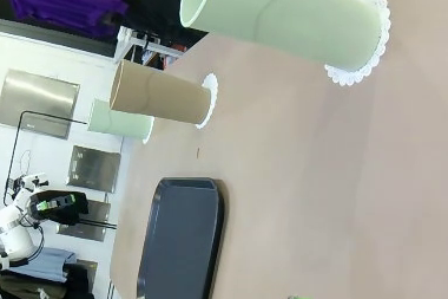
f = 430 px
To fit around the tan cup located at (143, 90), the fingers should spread 6.9 cm.
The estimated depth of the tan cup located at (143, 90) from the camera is 65.1 cm.
